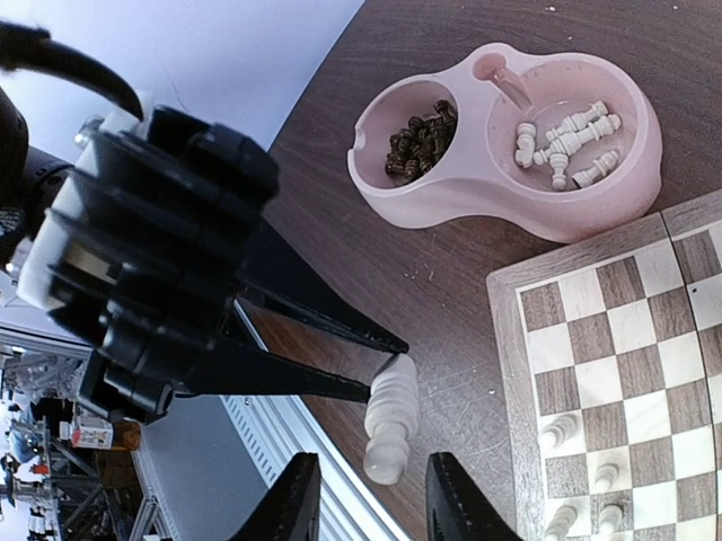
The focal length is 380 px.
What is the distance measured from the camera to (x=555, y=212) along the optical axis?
9.76 inches

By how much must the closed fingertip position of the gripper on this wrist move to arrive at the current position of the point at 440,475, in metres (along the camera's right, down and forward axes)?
(0.016, -0.006, -0.012)

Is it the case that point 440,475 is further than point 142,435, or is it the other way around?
point 142,435

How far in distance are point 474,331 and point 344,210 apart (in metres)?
0.218

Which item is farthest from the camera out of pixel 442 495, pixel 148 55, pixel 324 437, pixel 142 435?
pixel 142 435

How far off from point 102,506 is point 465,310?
12.190 feet

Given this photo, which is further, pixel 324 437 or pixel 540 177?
pixel 324 437

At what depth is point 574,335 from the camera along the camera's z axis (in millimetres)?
233

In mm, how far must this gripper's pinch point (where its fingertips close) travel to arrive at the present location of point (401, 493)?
268

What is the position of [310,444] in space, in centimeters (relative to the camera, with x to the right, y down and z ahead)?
(-6.2, 19.7, 39.2)

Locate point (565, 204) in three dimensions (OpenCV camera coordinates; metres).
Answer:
(0.136, -0.043, 0.236)

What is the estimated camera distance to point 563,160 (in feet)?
0.879

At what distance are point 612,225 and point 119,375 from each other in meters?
0.297

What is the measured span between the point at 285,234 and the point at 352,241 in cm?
13.0

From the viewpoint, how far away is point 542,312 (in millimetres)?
252

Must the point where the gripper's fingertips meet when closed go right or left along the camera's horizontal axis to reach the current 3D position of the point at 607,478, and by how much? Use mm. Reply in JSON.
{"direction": "right", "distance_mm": 155}

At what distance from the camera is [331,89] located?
539mm

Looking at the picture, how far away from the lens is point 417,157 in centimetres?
36.9

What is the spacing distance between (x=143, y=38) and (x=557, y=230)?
1.990ft

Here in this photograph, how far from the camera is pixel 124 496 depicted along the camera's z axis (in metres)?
2.384

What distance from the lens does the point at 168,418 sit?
64.0 centimetres

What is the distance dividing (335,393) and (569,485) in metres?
0.197

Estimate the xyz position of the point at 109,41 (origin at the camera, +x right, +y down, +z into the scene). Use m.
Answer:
(-0.384, -0.339, 0.413)

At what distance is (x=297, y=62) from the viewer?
0.598 metres

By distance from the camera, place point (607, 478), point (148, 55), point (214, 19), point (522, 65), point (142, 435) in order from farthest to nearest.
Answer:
point (142, 435), point (214, 19), point (148, 55), point (522, 65), point (607, 478)

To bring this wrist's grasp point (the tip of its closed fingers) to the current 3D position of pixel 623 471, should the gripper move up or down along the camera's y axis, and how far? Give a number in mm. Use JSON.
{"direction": "down", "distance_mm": 77}

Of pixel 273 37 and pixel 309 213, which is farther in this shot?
pixel 273 37
